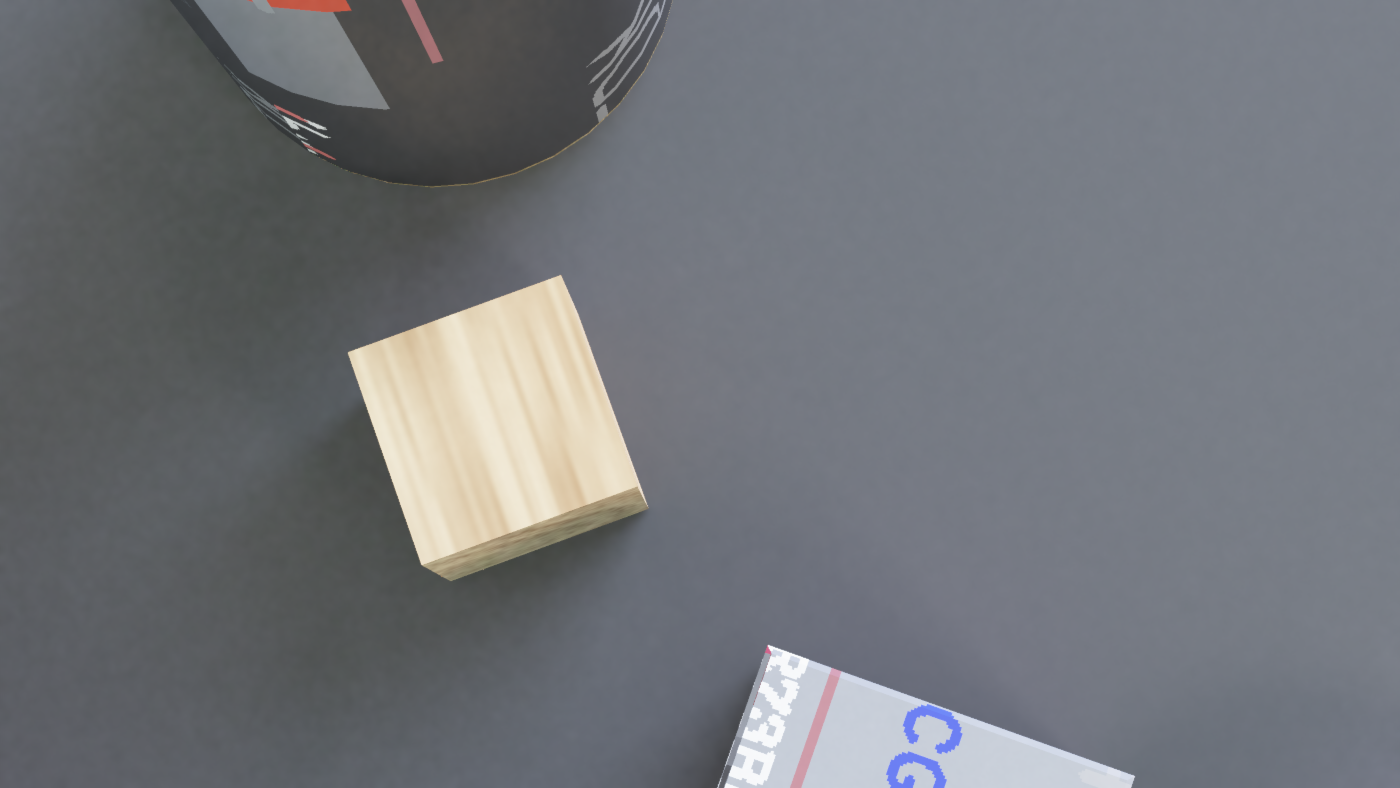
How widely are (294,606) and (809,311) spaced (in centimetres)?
8.0

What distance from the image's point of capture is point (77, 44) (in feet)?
1.160

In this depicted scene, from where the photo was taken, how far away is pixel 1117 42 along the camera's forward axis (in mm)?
349

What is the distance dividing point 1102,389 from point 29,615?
0.148 m

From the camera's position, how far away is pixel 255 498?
13.53 inches

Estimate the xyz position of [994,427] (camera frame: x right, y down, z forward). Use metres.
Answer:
(0.040, 0.005, 0.342)

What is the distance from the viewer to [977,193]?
34.7 centimetres

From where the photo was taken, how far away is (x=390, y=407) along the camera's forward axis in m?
0.316

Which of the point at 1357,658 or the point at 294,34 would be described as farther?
the point at 1357,658

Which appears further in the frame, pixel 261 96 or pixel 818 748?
pixel 261 96

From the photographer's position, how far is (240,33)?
28.2cm

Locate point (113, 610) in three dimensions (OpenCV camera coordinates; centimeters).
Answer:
(-7.9, 2.9, 34.2)

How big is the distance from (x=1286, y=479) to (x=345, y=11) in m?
0.148

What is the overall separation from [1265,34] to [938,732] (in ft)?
0.375

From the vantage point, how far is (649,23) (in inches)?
13.11

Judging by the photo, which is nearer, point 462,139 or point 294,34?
point 294,34

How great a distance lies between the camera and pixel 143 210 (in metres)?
0.350

